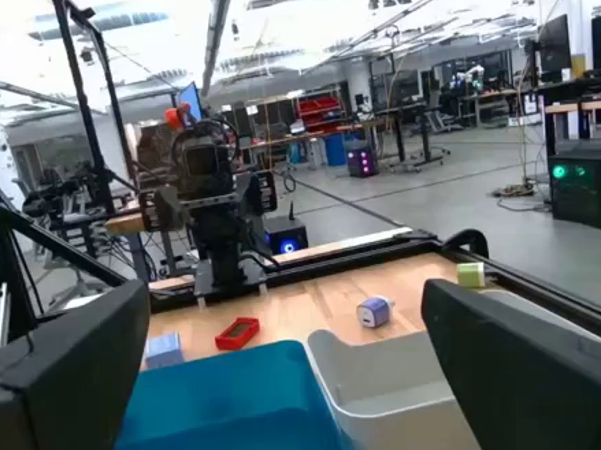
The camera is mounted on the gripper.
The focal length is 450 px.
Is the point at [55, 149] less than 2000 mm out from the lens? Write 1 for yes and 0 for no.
0
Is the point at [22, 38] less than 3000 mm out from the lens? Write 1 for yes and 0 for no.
0
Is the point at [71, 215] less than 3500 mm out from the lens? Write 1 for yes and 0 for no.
1
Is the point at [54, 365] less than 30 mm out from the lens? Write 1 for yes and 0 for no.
0
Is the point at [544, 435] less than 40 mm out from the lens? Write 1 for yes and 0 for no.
0
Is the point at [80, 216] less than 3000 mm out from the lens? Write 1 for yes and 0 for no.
1
